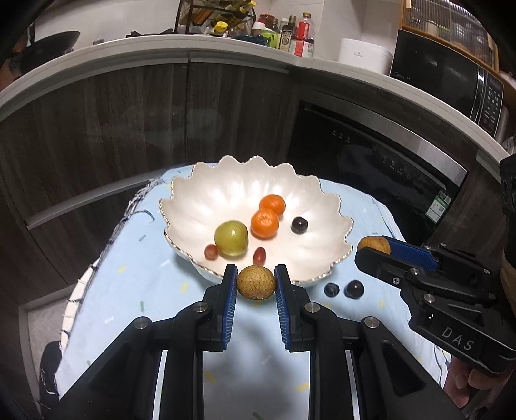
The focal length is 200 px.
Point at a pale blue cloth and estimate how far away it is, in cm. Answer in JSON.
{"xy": [140, 277], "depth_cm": 22.7}
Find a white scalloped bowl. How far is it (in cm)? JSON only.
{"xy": [221, 193], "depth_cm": 36.1}
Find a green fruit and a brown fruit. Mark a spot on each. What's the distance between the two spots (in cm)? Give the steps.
Green fruit: at (232, 238), depth ≈ 25.0 cm
Brown fruit: at (255, 280), depth ≈ 11.0 cm
Gap across the image ≈ 3.1 cm
Depth gap = 25.0 − 11.0 = 14.0 cm
Straight-line distance = √(gap across the image² + depth gap²) = √(3.1² + 14.0²) = 14.3 cm
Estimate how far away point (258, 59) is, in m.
0.459
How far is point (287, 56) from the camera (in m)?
0.473
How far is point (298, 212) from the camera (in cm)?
36.4
